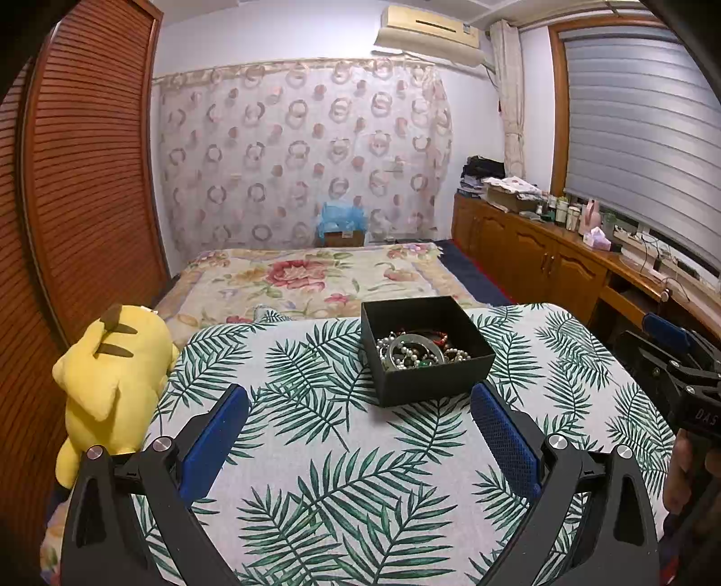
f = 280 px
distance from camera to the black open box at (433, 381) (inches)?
10.6 in
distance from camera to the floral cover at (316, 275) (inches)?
47.3 in
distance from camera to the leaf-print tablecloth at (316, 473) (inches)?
8.4 in
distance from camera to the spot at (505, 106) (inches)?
60.6 in
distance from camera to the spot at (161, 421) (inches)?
9.3 in
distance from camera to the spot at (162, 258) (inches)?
41.9 in
